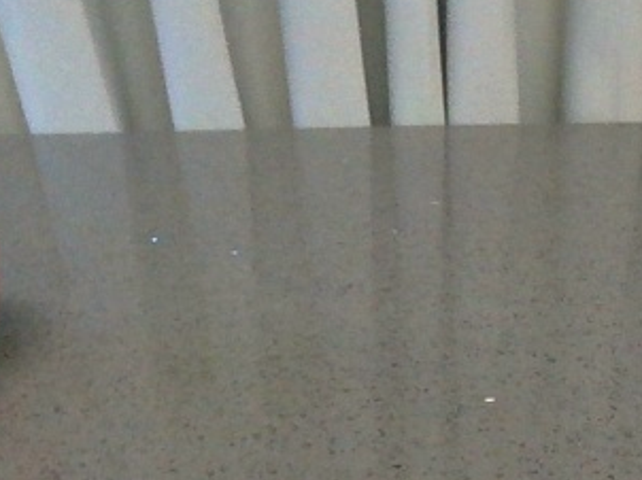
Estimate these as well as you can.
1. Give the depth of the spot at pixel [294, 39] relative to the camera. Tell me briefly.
Estimated at 717mm.
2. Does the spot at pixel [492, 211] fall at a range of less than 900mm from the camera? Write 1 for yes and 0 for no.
1
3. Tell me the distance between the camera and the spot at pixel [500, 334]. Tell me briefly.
Roughly 384mm from the viewpoint.
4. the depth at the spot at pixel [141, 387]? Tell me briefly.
Roughly 367mm from the viewpoint.
